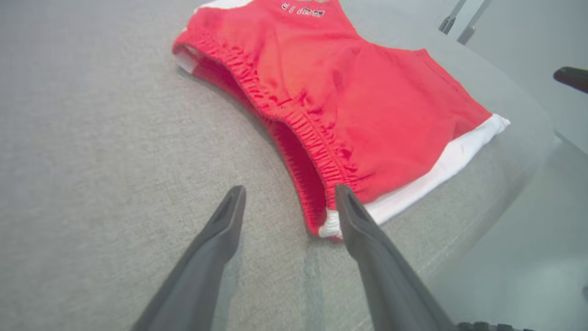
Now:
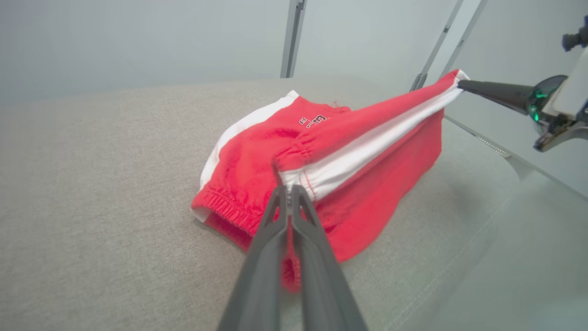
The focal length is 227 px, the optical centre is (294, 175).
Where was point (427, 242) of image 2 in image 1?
[474, 178]
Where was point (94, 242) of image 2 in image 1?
[112, 142]
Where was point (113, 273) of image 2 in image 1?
[139, 178]
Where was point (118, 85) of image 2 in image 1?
out of view
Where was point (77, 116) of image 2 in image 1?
[73, 9]
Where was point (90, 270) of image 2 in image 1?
[111, 172]
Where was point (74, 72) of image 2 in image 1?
out of view
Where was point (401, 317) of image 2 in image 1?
[448, 248]
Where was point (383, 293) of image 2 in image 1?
[434, 223]
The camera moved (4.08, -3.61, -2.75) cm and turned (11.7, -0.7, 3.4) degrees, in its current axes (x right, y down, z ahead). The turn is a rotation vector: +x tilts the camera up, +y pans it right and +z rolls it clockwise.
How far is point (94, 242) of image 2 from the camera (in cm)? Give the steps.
In image 1: (112, 142)
Lens distortion: too large to triangulate
Depth ≈ 16.4 cm
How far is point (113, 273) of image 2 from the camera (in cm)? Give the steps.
In image 1: (139, 178)
Lens distortion: too large to triangulate
Depth ≈ 15.4 cm
